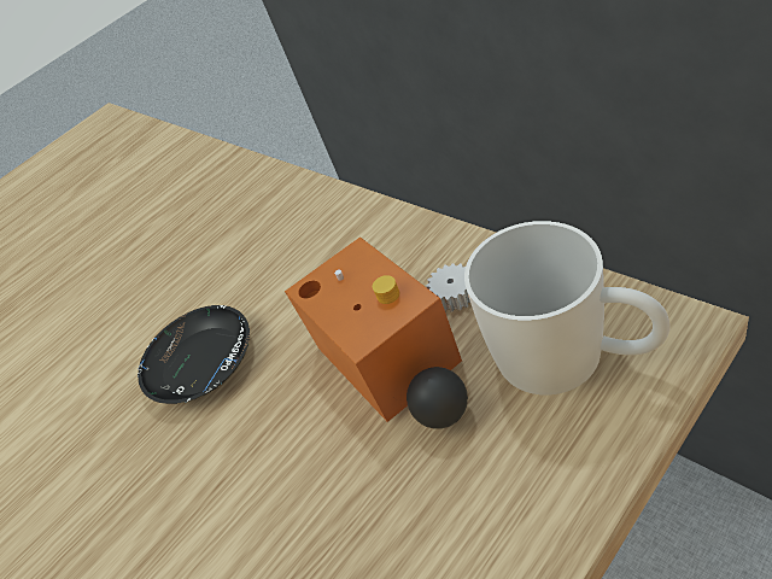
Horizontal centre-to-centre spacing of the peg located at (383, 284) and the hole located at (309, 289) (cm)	6.6 centimeters
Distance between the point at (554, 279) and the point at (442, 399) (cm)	12.5 centimeters
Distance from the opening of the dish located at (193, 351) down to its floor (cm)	1.3 centimeters
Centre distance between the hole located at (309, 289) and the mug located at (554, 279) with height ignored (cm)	16.8 centimeters
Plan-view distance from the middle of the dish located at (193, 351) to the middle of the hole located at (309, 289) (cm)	13.3 centimeters
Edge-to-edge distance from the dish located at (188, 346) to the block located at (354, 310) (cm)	5.8 centimeters
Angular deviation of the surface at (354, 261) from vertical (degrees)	90°
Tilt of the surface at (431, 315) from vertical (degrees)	1°
